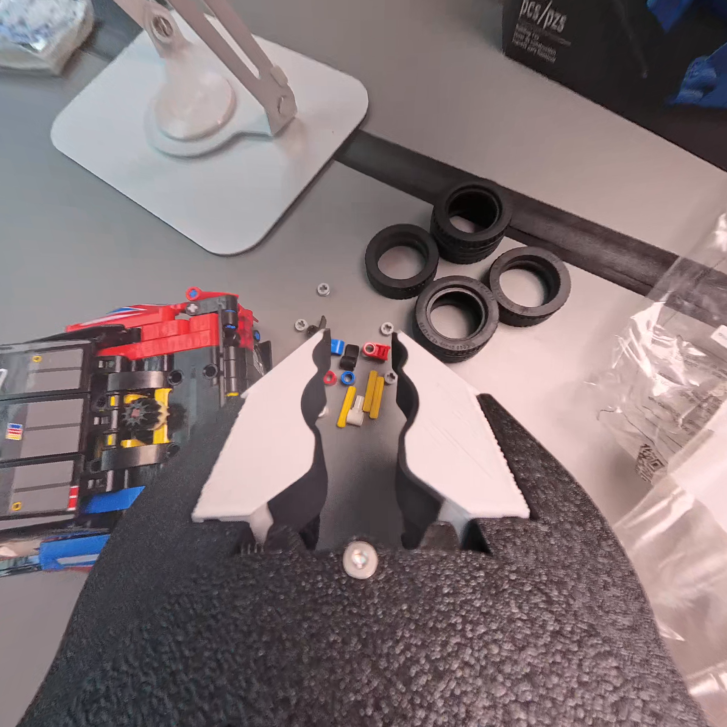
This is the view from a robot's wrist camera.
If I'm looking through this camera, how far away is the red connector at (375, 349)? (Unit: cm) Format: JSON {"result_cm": 17.2}
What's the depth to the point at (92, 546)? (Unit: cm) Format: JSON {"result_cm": 12.3}
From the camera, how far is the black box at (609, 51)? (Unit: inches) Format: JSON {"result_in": 7.0}
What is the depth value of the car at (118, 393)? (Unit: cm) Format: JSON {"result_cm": 13.0}
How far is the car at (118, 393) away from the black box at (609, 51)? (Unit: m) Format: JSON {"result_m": 0.320}
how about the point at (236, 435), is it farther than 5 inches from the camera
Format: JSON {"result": false}
